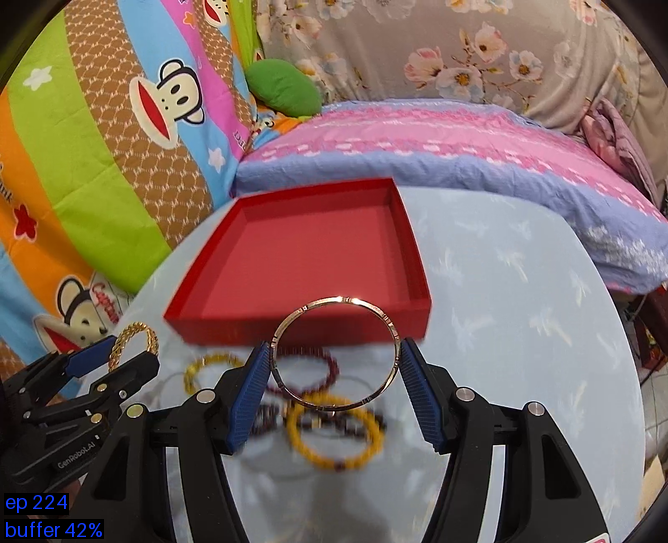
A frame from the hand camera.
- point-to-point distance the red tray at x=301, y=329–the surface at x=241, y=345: 72 mm
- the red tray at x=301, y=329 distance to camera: 198 mm
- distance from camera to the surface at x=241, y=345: 228 mm
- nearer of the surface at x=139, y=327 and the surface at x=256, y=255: the surface at x=139, y=327
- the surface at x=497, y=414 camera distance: 64 mm
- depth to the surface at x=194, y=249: 379 mm
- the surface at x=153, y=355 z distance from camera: 129 mm
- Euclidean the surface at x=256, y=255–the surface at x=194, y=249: 134 mm
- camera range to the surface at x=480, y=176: 392 mm
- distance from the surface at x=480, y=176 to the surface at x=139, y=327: 532 mm
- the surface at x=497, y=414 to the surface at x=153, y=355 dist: 180 mm
